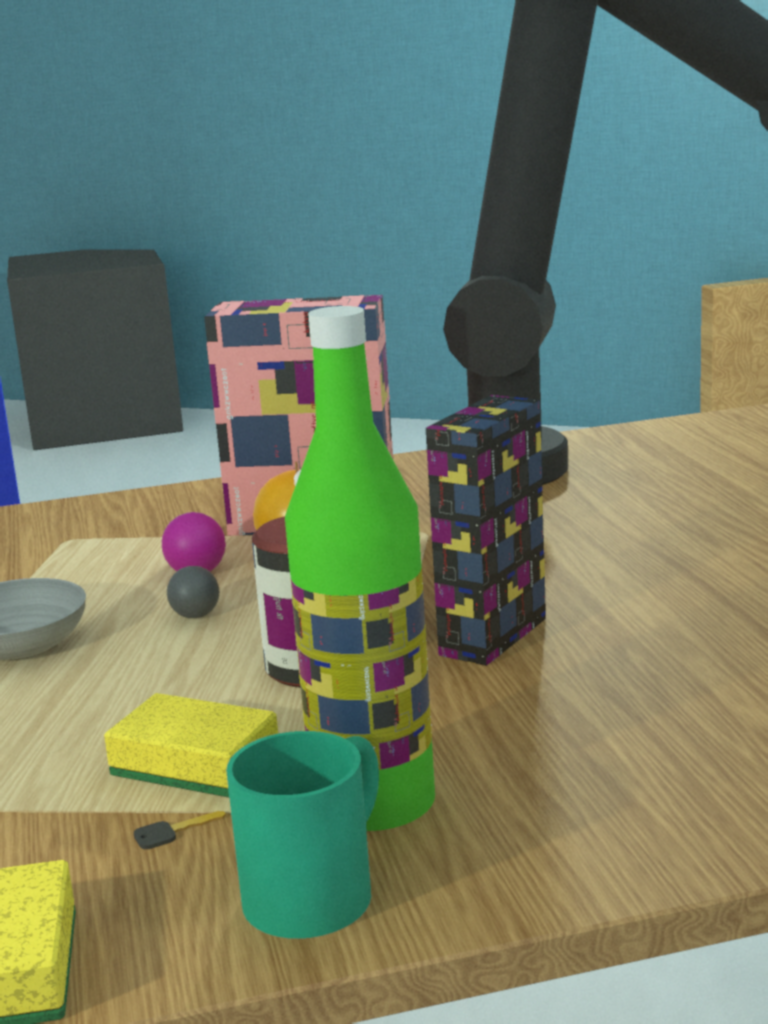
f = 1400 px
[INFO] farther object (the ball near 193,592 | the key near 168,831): the ball
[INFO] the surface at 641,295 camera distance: 3.88 m
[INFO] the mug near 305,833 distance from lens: 0.71 m
